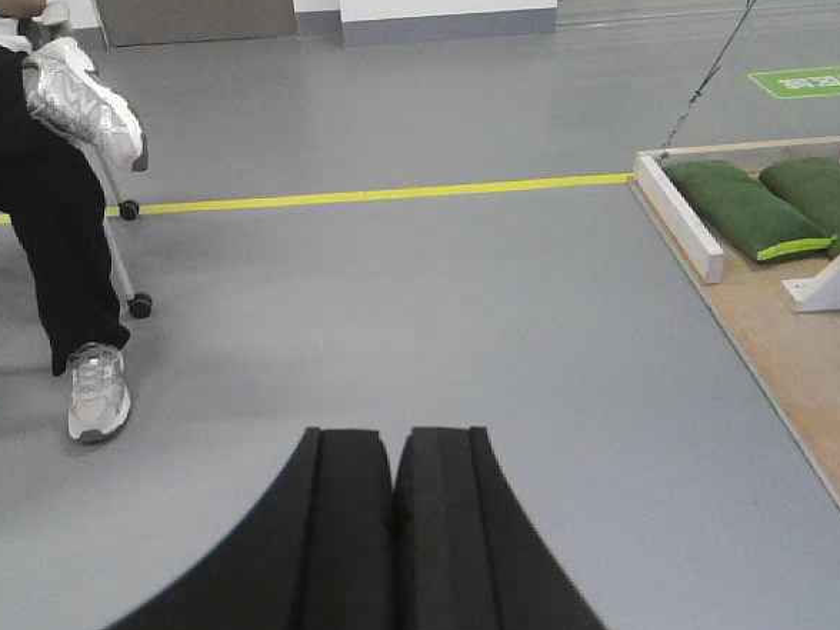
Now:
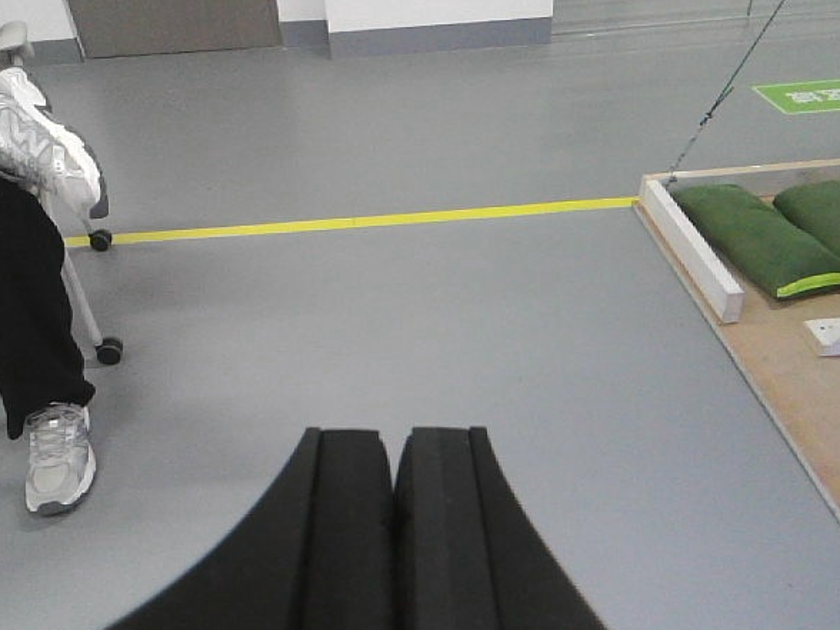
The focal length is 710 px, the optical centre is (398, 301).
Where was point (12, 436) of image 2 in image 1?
[56, 373]
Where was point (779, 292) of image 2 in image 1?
[759, 255]
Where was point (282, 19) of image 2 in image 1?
[297, 9]
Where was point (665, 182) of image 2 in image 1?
[657, 157]
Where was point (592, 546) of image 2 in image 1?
[577, 469]
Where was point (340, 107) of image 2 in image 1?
[352, 92]
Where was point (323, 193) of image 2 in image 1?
[336, 170]
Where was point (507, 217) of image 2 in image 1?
[509, 191]
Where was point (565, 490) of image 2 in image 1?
[554, 424]
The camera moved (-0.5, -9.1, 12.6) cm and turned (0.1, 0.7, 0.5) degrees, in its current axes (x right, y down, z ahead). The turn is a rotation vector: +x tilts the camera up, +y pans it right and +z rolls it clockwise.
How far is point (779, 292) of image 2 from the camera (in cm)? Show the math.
Match in image 1: (759, 255)
Lens distortion: small
Without the rotation = (759, 255) rotated by (-0.1, -0.7, -0.5) degrees = (748, 253)
Disparity in y = 253 - 292 = -39 px
Pixels from centre = 253 - 301 = -48 px
Depth = (focal length × move down - pixels from centre × move ahead) / disparity = (710 × (-9.1) - (-48) × 12.6) / (-39) = (-6461 - (-604.8)) / (-39) = -5856.2 / (-39) = 150.2 cm
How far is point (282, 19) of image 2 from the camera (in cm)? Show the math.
Match in image 1: (297, 9)
Lens distortion: small
Without the rotation = (297, 9) rotated by (-0.1, -0.7, -0.5) degrees = (286, 11)
Disparity in y = 11 - 19 = -8 px, too small to triangulate
Estimated depth ≈ 328.6 cm
